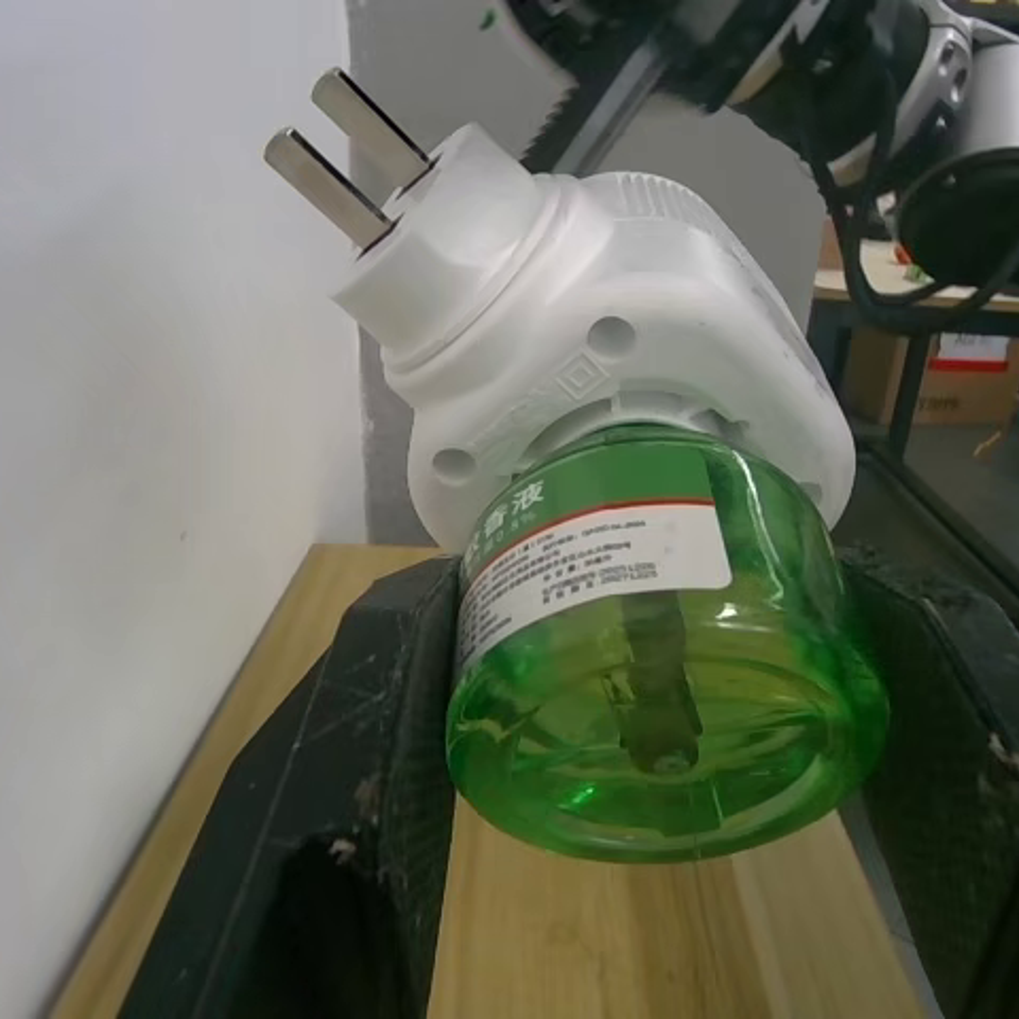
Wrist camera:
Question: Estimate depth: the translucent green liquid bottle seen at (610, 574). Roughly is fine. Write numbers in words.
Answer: seventy millimetres

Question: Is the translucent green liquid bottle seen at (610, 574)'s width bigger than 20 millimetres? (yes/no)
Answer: yes

